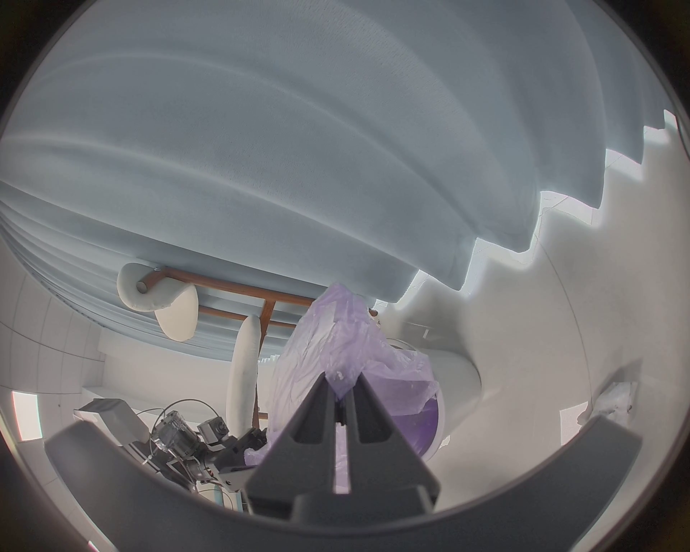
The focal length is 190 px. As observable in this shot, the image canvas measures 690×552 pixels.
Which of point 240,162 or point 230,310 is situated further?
point 230,310

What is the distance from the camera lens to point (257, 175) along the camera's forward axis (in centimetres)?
17.3

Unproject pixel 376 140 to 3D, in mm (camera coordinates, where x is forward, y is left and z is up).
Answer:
(215, -43, 184)

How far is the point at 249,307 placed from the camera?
66.2 cm

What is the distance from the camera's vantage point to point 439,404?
0.651 feet

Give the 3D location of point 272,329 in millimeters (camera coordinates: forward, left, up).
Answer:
(793, 325, -235)

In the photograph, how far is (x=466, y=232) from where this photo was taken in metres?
0.365

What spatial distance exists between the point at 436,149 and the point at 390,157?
0.255 ft

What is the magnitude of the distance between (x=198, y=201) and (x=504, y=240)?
582mm

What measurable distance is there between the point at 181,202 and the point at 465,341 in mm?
671

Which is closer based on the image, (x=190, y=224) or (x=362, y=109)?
(x=362, y=109)

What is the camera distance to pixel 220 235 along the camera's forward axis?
0.307 meters

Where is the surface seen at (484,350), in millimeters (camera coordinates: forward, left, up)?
(351, -322, -168)

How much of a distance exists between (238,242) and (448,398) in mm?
440

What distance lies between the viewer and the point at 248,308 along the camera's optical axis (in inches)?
26.18

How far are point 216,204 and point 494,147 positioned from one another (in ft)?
1.332

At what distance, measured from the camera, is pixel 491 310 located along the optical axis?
1.193ft

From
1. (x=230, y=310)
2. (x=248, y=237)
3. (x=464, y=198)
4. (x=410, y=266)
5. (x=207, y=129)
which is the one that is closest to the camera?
(x=207, y=129)

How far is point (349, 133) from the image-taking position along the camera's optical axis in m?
0.203

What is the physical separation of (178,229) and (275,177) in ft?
0.823

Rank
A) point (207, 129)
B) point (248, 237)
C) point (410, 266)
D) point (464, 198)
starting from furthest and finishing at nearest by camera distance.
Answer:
point (410, 266), point (248, 237), point (464, 198), point (207, 129)

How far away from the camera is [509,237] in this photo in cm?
27.5

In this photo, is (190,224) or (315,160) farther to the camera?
(190,224)
